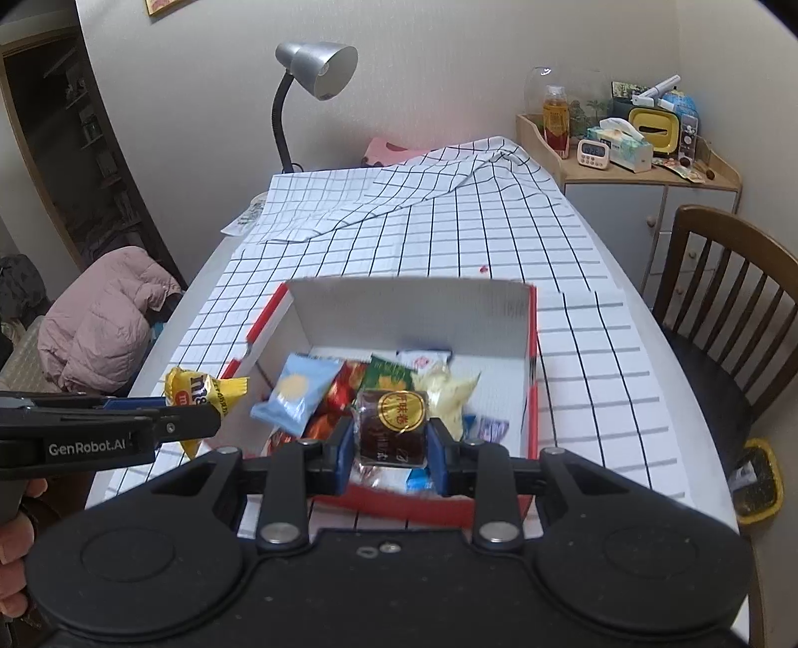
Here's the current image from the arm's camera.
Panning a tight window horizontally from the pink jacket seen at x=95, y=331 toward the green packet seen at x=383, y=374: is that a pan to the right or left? right
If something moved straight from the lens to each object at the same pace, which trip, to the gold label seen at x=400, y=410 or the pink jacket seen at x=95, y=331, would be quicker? the gold label
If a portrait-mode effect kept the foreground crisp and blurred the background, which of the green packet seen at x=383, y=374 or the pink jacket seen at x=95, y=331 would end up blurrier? the pink jacket
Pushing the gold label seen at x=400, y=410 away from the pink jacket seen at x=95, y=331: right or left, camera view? right
